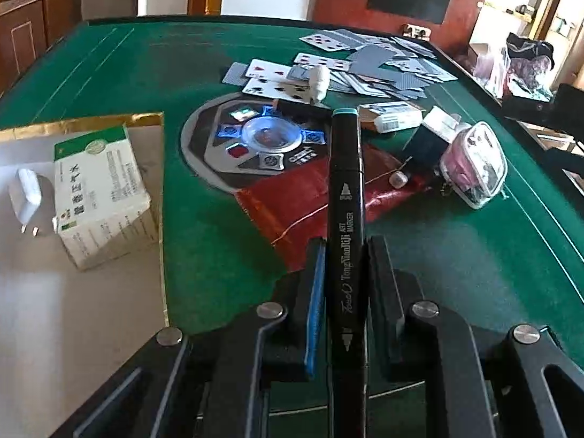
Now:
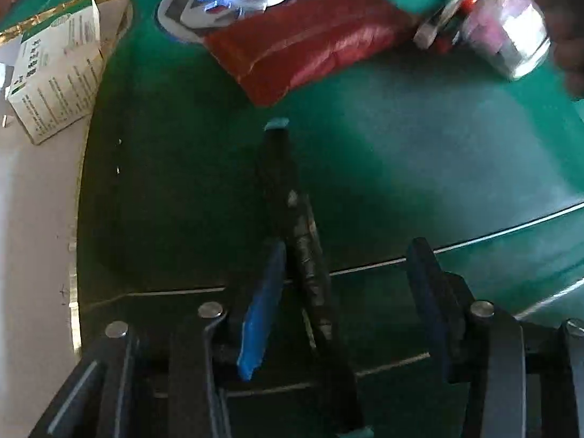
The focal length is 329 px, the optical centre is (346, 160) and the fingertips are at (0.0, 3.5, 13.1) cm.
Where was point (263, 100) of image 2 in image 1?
[295, 264]
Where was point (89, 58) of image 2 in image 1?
[139, 211]
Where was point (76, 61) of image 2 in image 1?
[126, 211]
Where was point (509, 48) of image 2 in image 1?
[478, 185]
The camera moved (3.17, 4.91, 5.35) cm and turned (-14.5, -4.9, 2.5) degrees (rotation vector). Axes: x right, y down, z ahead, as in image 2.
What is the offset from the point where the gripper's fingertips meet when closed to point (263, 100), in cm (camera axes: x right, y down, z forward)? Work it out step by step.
Match in image 1: (295, 264)
Lens distortion: too large to triangulate
Depth ≈ 17.4 cm
Right of the camera ≈ -4.6 cm
Down from the camera ≈ -3.3 cm
Offset = (right, down, depth) - fingertips = (-4.6, -3.3, 17.4) - (0.0, 3.5, 13.1) = (-4.6, -6.8, 4.3) cm
Would closing now pinch that exact spot? no
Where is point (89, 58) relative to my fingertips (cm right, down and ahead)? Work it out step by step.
Match in image 1: (139, 211)
Lens distortion: too large to triangulate
Depth ≈ 14.2 cm
Right of the camera ≈ -15.1 cm
Down from the camera ≈ -6.0 cm
Offset = (right, down, depth) - fingertips = (-15.1, -6.0, 14.2) - (0.0, 3.5, 13.1) = (-15.1, -9.5, 1.1) cm
Would closing now pinch that exact spot? no
